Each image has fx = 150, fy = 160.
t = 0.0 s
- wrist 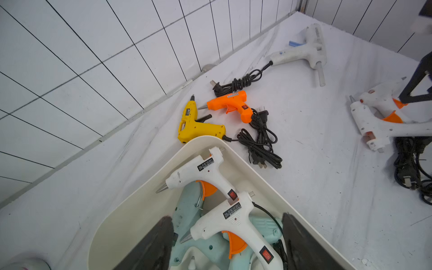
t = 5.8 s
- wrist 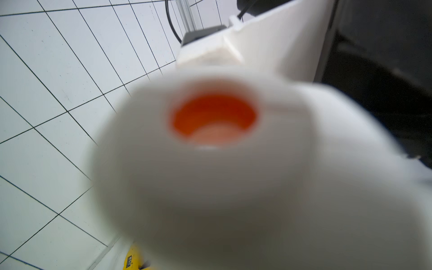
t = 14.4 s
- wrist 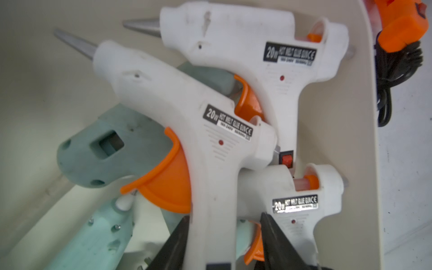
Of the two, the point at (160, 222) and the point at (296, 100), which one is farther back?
the point at (160, 222)
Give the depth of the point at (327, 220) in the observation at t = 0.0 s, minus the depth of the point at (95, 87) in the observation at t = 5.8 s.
-10.6 cm
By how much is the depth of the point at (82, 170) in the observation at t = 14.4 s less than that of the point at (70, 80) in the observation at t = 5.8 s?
22.8 cm
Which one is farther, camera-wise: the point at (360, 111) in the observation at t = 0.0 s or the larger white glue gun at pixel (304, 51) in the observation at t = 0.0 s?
the larger white glue gun at pixel (304, 51) in the observation at t = 0.0 s
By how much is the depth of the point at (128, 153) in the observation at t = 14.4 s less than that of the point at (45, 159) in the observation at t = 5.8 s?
20.1 cm
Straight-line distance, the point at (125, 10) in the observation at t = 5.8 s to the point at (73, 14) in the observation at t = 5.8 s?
12.5 cm
